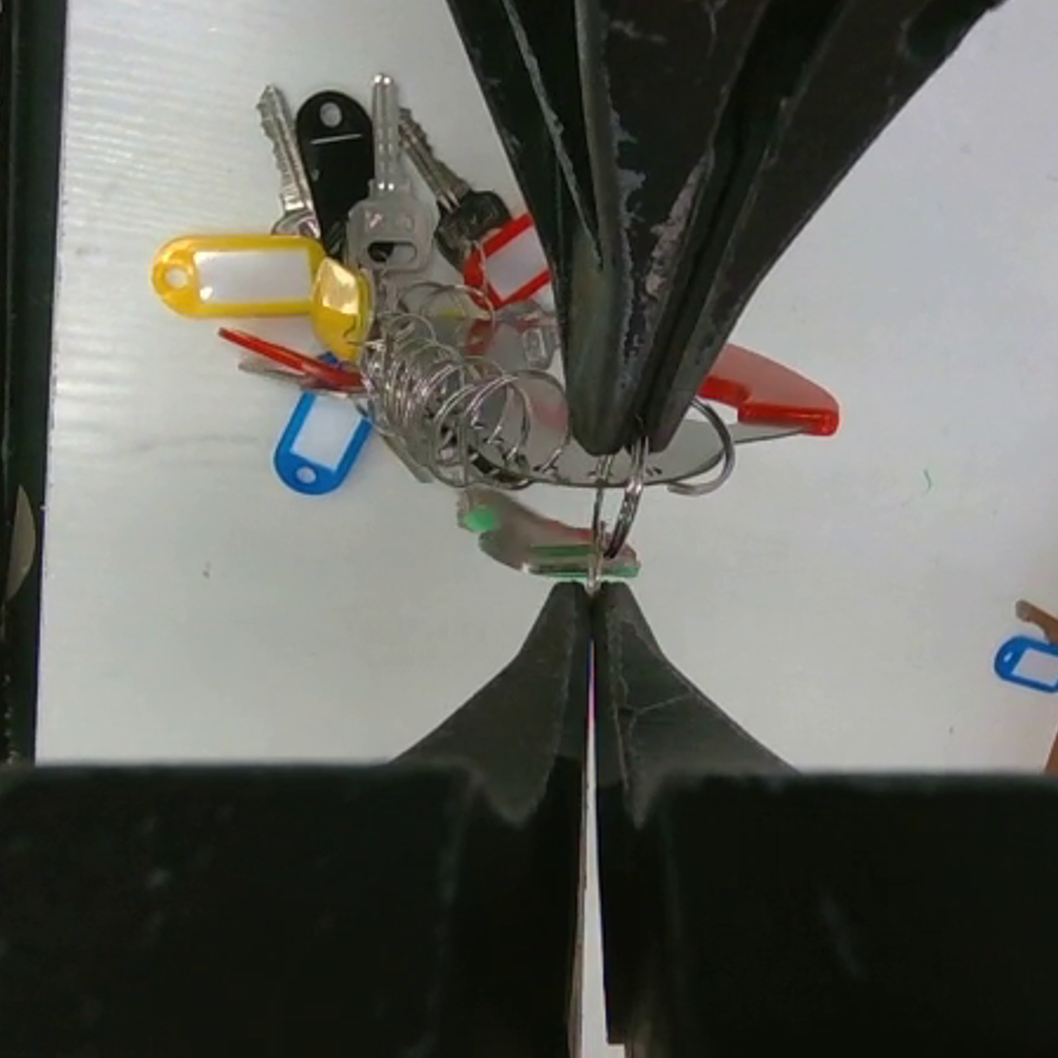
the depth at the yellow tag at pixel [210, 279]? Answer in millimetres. 255 mm.
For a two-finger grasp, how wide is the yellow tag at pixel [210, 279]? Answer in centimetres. 2.2 cm.
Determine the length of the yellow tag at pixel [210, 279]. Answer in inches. 1.7 in.
